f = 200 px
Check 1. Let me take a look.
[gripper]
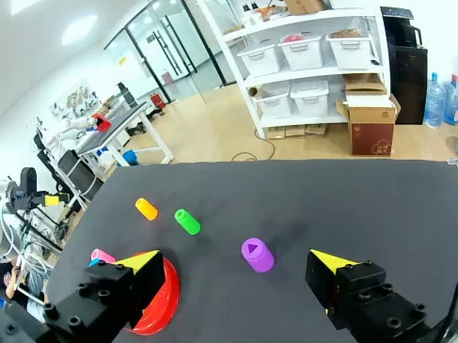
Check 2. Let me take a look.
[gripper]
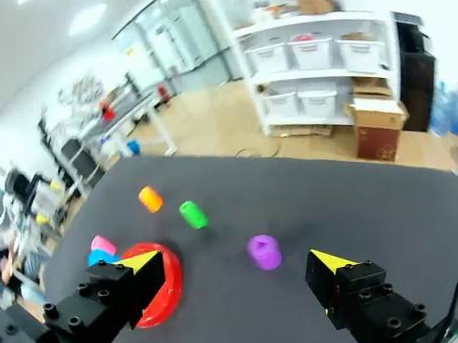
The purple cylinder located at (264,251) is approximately 3.8 centimeters in width.
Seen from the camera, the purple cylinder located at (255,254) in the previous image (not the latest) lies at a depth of 24.3 centimeters.
